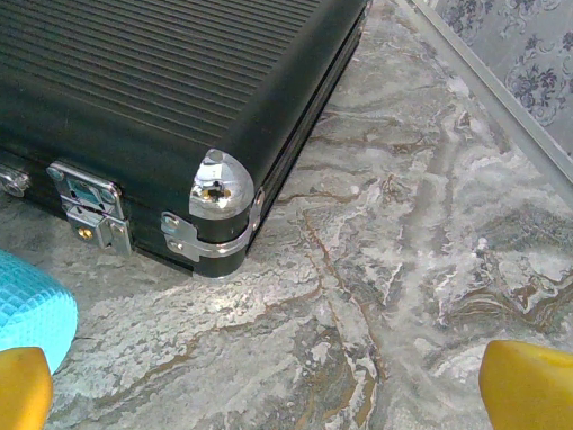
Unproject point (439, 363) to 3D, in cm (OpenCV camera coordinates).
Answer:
(5.7, 5.6, 17.0)

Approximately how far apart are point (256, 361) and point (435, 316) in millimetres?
75

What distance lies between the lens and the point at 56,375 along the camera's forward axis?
147mm

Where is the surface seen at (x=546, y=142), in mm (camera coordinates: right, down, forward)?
(167, -47, 290)

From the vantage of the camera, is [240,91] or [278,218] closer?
[240,91]

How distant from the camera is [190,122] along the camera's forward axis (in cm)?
14.0

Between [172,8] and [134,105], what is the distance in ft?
0.21

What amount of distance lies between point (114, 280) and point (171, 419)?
58mm

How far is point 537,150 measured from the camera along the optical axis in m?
0.27

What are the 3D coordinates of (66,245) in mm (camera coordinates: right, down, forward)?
(-91, 13, 177)

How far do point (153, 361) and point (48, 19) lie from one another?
0.14 metres

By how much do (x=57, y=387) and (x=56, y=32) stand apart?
130 mm

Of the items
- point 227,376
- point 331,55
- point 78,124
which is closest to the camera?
point 78,124

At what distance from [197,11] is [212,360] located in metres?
0.14

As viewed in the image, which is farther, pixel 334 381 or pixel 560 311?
pixel 560 311

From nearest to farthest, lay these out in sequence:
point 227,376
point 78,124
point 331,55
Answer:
point 78,124 < point 227,376 < point 331,55

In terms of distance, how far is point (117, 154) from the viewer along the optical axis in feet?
0.43

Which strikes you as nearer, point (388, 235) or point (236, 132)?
point (236, 132)

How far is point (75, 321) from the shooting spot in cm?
14.3

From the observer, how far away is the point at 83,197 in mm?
144

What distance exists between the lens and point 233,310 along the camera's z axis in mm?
171

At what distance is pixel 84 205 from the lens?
0.482ft

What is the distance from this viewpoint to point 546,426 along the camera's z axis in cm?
7.8
